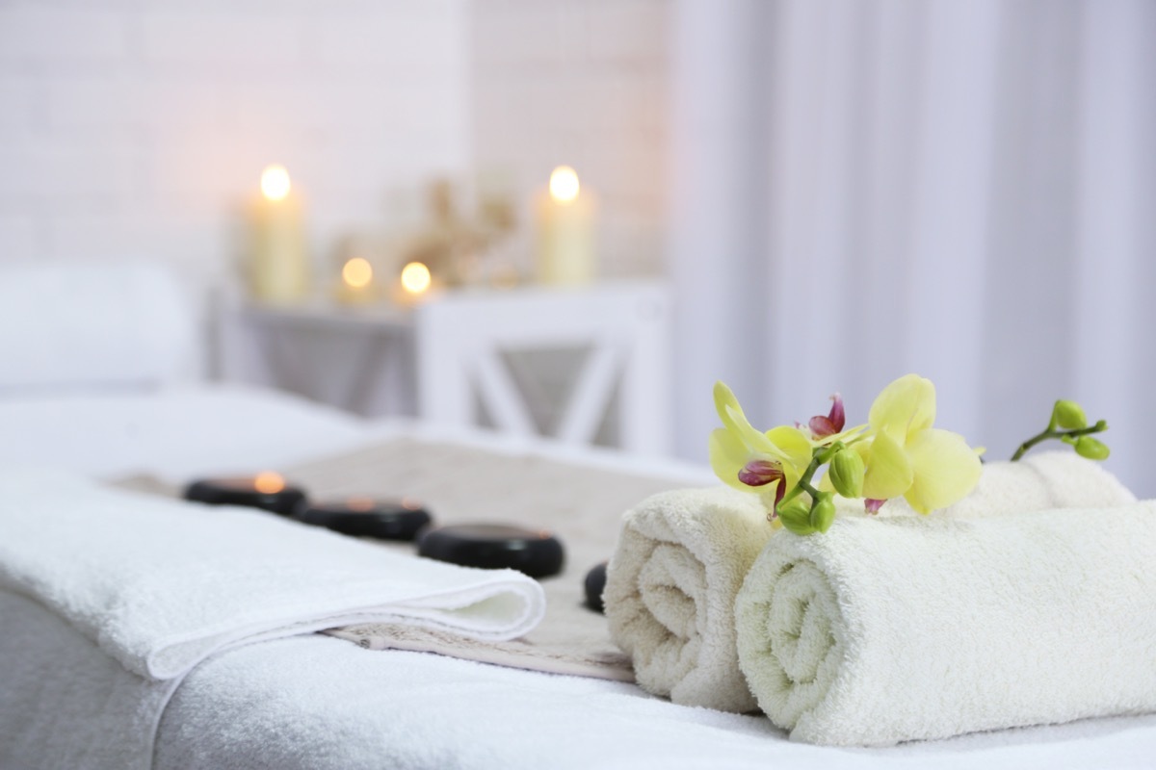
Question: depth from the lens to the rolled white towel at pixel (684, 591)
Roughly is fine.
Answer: 1.0 m.

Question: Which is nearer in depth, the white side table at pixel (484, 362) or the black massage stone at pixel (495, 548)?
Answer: The black massage stone.

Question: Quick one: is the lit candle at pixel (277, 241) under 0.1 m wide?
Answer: Yes.

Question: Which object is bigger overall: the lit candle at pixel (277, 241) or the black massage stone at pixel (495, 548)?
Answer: The lit candle.

